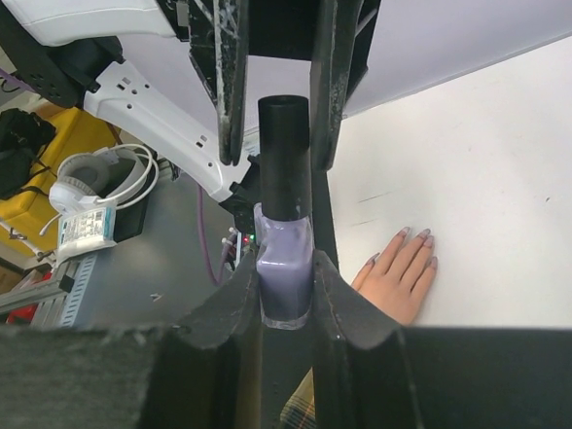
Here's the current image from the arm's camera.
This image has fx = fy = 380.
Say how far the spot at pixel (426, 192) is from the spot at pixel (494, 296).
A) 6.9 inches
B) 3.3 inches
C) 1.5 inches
A
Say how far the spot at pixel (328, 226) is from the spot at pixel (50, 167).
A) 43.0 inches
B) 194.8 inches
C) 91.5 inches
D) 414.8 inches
C
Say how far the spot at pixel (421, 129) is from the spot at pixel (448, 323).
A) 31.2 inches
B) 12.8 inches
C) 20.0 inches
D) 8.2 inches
B
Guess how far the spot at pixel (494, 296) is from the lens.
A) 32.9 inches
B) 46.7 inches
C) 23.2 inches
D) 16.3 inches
D
